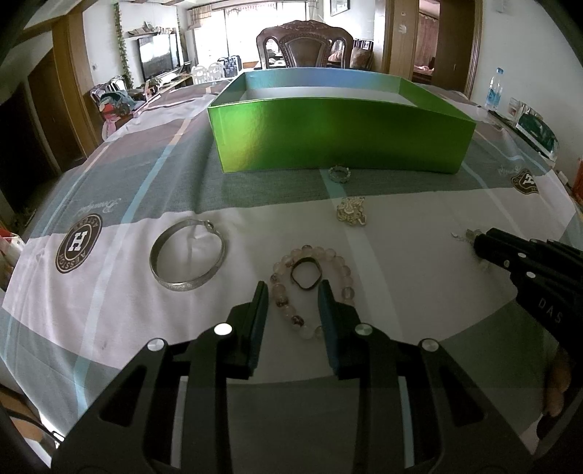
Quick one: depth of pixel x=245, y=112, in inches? 6.5 inches
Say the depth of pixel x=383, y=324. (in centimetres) 11.4 centimetres
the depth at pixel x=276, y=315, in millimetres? 122 millimetres
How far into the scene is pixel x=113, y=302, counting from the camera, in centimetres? 12.1 centimetres
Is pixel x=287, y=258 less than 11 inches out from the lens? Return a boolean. true
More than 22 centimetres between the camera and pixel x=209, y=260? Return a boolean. false
